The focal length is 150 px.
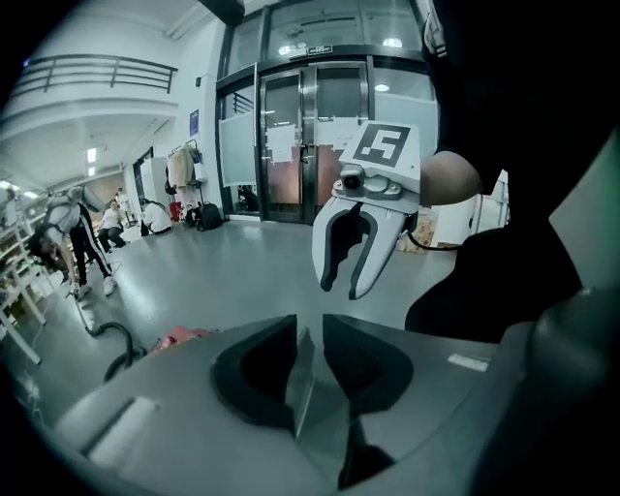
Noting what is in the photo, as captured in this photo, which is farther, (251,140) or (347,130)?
(251,140)

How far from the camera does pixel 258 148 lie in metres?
1.673

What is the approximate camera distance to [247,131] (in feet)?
5.414

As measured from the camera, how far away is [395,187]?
0.445 ft

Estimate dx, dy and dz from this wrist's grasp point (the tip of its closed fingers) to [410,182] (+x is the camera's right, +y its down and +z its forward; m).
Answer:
(0.092, -0.117, 0.013)

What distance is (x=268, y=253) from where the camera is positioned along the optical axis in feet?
4.360

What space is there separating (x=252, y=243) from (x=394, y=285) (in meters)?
1.369

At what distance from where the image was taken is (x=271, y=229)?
1846 mm

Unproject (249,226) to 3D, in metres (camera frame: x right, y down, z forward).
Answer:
(-0.843, -0.283, 1.955)

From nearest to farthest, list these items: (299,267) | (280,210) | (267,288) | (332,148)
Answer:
(267,288) → (299,267) → (332,148) → (280,210)

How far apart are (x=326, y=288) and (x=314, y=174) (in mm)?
1792

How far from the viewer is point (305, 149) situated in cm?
157.6

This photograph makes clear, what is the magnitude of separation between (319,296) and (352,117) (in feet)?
5.987

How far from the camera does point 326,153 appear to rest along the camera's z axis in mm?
1531

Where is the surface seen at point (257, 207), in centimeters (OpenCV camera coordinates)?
(-81.9, -60.3, 217.4)

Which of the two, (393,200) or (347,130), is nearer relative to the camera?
(393,200)

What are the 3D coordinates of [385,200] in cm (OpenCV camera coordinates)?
(8.2, -5.1, 14.5)

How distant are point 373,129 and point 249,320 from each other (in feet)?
2.913

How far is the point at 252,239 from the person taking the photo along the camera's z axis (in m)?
1.579

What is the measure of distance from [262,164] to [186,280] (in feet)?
5.477

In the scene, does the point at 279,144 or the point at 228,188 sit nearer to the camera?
the point at 279,144

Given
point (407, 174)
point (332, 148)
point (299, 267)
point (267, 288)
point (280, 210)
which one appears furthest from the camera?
point (280, 210)

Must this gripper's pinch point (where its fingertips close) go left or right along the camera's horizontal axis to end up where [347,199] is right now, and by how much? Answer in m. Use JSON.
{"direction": "right", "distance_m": 0.037}

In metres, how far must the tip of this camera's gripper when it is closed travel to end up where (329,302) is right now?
0.797

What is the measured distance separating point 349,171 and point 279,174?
1930 millimetres

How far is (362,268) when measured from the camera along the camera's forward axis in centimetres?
13.1

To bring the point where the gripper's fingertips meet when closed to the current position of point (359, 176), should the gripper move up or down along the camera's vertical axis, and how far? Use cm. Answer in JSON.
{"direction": "up", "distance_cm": 12.9}
